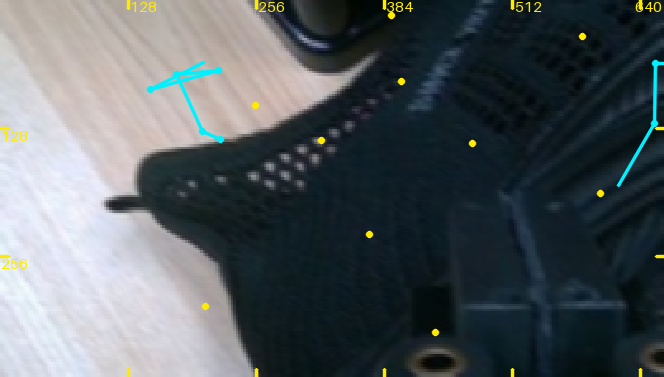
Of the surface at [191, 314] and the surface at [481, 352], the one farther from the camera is the surface at [191, 314].
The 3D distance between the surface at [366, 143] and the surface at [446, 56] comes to 2.5 centimetres.
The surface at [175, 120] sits 22.0 centimetres from the camera.
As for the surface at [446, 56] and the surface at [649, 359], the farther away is the surface at [446, 56].
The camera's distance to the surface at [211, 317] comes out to 19.9 centimetres.
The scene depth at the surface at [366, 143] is 15.3 centimetres.
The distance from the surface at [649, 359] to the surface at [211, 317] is 14.8 centimetres.
